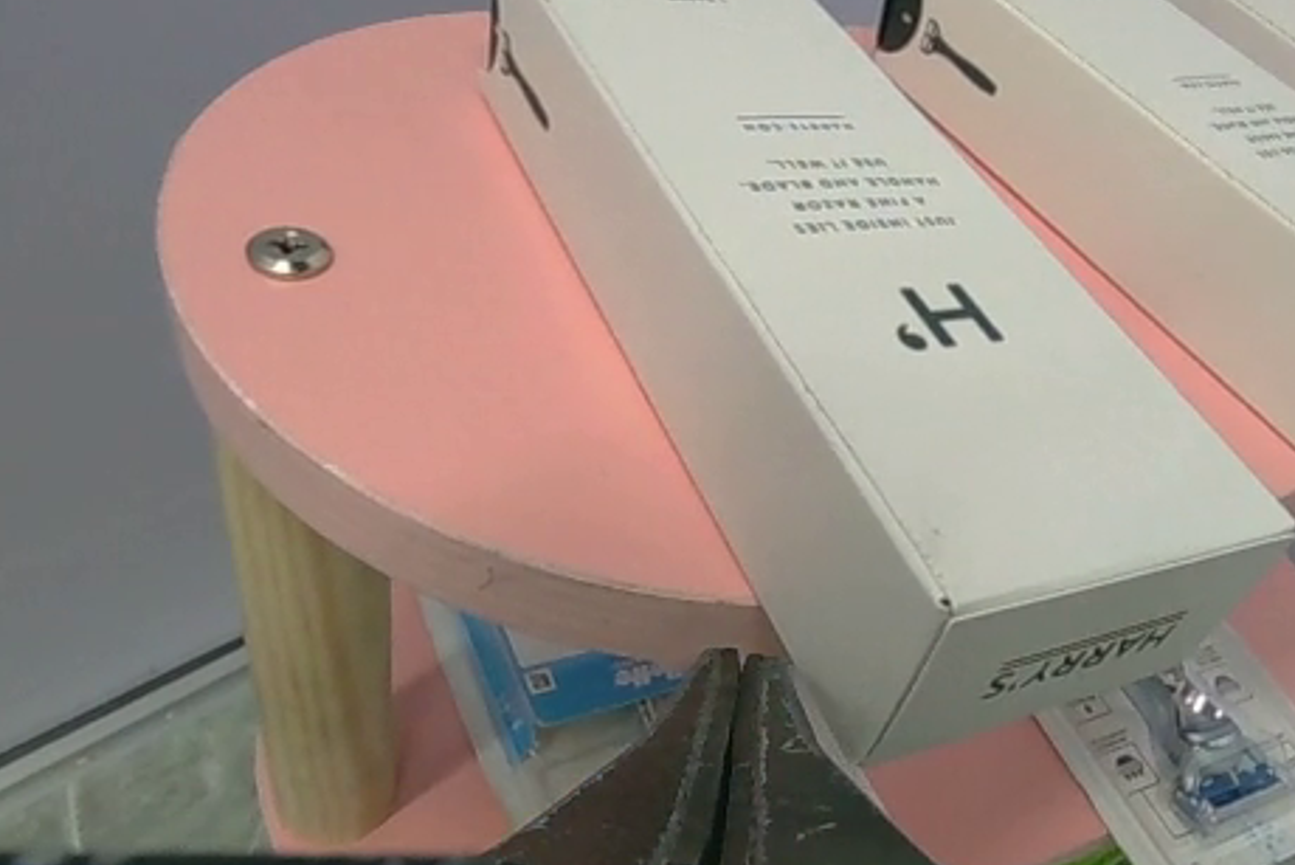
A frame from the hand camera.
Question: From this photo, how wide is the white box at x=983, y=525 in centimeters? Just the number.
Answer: 6.5

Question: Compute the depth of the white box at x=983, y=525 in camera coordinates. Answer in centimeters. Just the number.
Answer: 12.4

